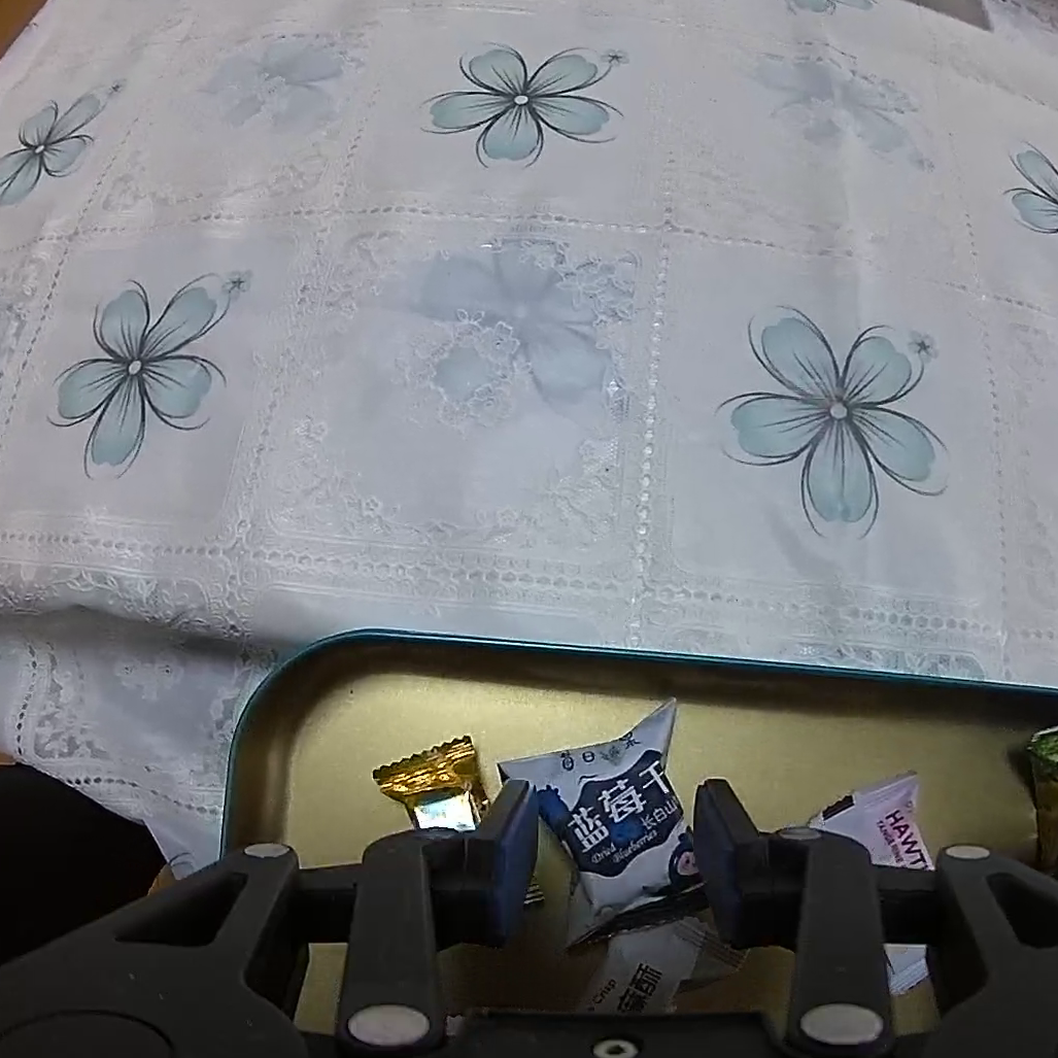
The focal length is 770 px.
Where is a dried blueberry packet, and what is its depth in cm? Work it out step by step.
Pixel: (608, 801)
Endpoints: (591, 746), (649, 903)
Size in pixels = √((649 - 591)² + (903 - 746)²) = 167 px
Real size ≈ 4.4 cm
Depth = focal length × real size / size in pixels = 770 × 4.4 / 167 = 20.3 cm
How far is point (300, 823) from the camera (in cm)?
20.7
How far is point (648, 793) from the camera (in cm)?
19.1
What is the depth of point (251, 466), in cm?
22.8
